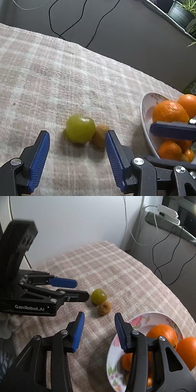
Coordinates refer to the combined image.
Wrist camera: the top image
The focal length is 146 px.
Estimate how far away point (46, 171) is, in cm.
12.6
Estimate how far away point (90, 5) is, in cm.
45.3
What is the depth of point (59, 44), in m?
0.284
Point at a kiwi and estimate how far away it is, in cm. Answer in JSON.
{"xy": [100, 135], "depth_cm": 16.1}
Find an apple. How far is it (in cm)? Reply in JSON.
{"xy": [80, 128], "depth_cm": 15.2}
